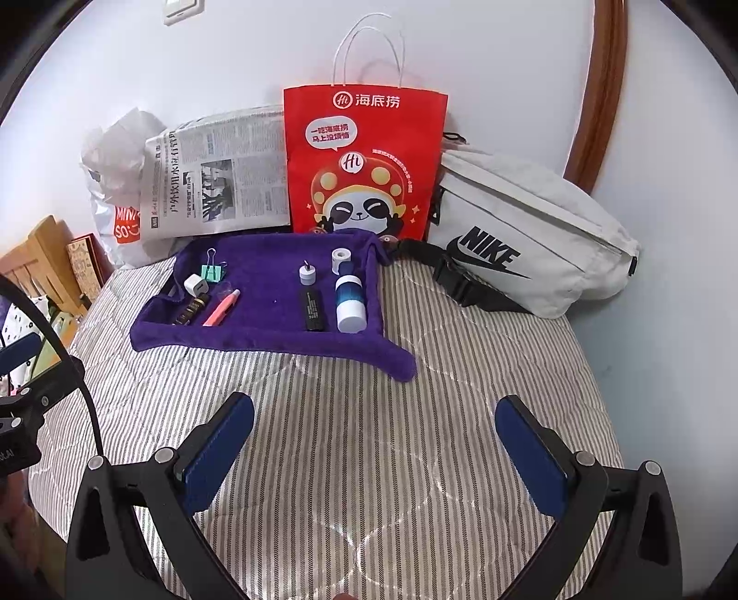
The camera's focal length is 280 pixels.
Measured in 3D, the distance from the striped bedcover at (415, 438) to pixel (619, 343) is four hundred forty-seven millimetres.
The estimated distance from pixel (334, 202) to pixel (431, 519) is four hundred thirty-eight millimetres.
The striped bedcover at (415, 438) has a depth from the camera of two hundred seventy-one millimetres.
